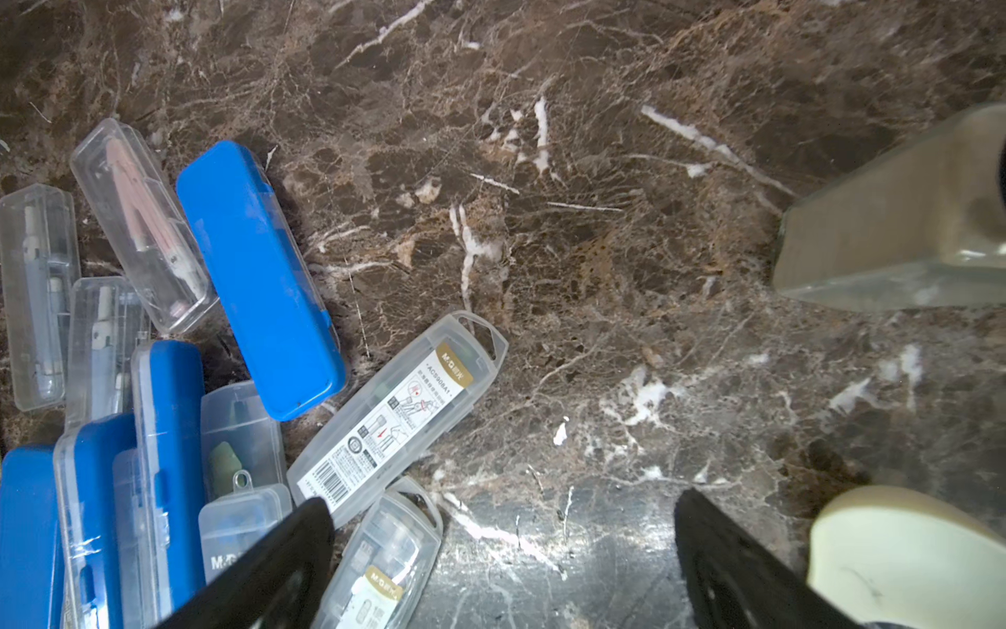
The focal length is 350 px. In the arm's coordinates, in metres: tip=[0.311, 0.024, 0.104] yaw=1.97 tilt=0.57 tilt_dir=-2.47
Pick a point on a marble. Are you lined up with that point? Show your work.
Marble: at (623, 132)
Going straight down, the gripper lands at: (533, 429)
Offset right in the image: about 0.049 m
Offset up in the image: about 0.147 m
Image right, in the arm's axes = (cos(yaw), sin(yaw)) = (cos(1.97), sin(1.97)) = (-0.389, 0.921)
Image up, in the arm's axes = (-sin(yaw), cos(yaw)) = (-0.921, -0.389)
Move = offset right * image right + offset up * image up = 0.049 * (-0.389, 0.921) + 0.147 * (-0.921, -0.389) = (-0.154, -0.012) m
Target = tip + move = (0.311, 0.024) + (-0.154, -0.012) = (0.157, 0.012) m
Distance to move = sqrt((-0.154)^2 + (-0.012)^2) = 0.154 m
Lined up (within 0.02 m)? 0.154 >= 0.02, so no
